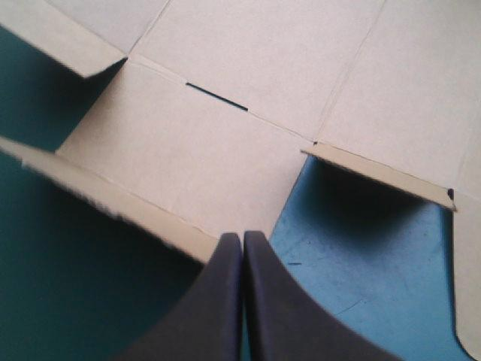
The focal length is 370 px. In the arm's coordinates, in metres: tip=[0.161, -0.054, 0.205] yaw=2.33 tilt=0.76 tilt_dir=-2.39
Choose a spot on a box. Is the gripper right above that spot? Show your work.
Box: pixel (226, 166)
Going straight down, the gripper lands at: (240, 291)
Error right in the image ≈ -0.009 m
Error up in the image ≈ 0.091 m
Image right, in the arm's axes = (cos(yaw), sin(yaw)) = (cos(2.33), sin(2.33)) = (-0.688, 0.725)
Image up, in the arm's axes = (-sin(yaw), cos(yaw)) = (-0.725, -0.688)
Move = error right × image right + error up × image up = -0.009 × (-0.688, 0.725) + 0.091 × (-0.725, -0.688) = (-0.060, -0.069) m
Goal = tip + move = (0.161, -0.054) + (-0.060, -0.069) = (0.101, -0.123) m
Length of the move = √((-0.060)² + (-0.069)²) = 0.091 m
Lined up (within 0.02 m)? 0.091 ≥ 0.02, so no
